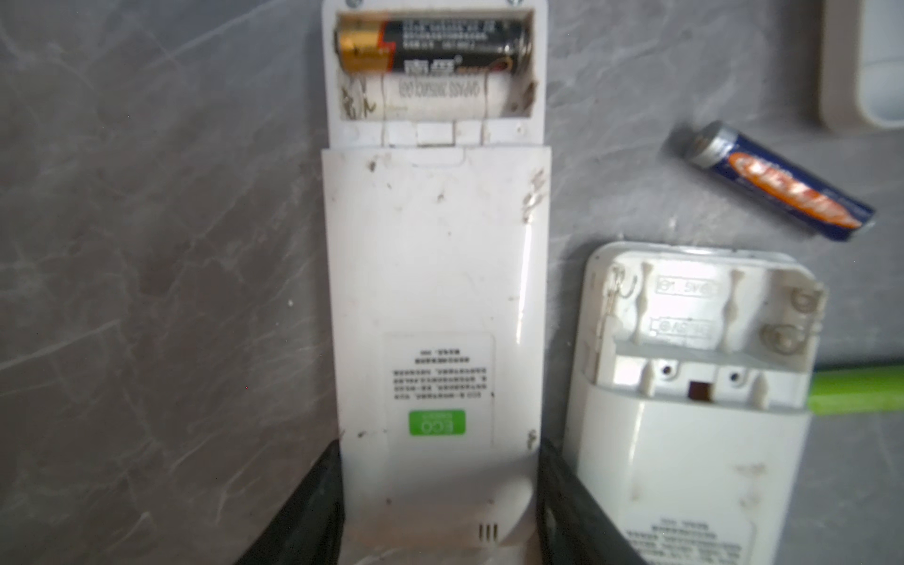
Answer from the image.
From the camera's view, to reach the black-and-gold battery at pixel (412, 45), which way must the blue battery at pixel (723, 151) travel horizontally? left
Vertically in the image, from the blue battery at pixel (723, 151) to the black-and-gold battery at pixel (412, 45): up or down? up
